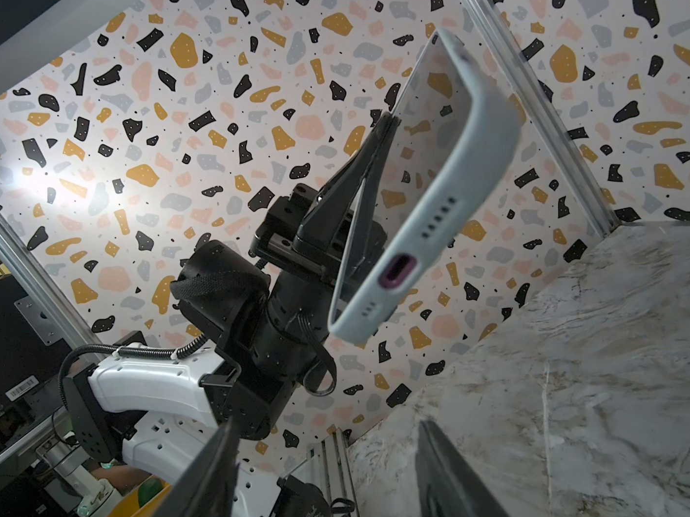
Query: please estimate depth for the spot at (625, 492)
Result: Estimated at 342 mm.
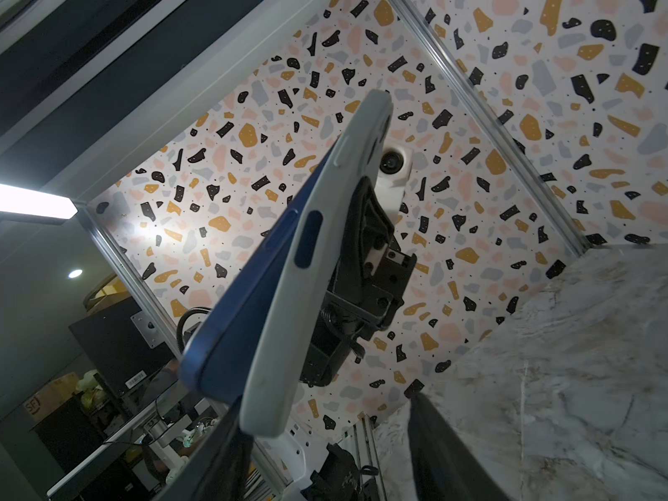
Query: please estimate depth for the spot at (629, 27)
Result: Estimated at 441 mm.
